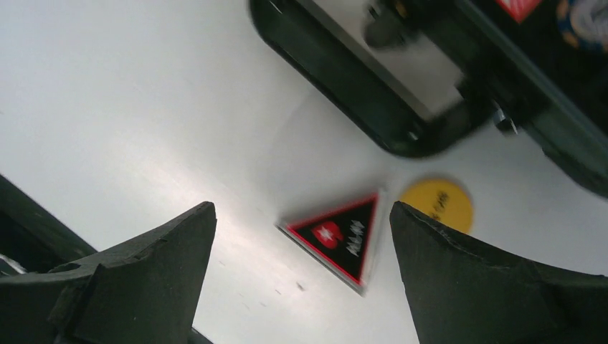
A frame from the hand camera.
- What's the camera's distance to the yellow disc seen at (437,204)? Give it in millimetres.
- Around 185 millimetres.
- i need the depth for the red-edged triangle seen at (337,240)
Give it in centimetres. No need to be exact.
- Around 19 centimetres.
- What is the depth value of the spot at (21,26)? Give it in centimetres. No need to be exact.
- Around 18 centimetres.
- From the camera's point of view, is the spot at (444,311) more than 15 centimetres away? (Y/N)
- N.
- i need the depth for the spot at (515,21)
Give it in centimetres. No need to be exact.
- Around 13 centimetres.
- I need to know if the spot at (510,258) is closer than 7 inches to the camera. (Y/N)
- Y.
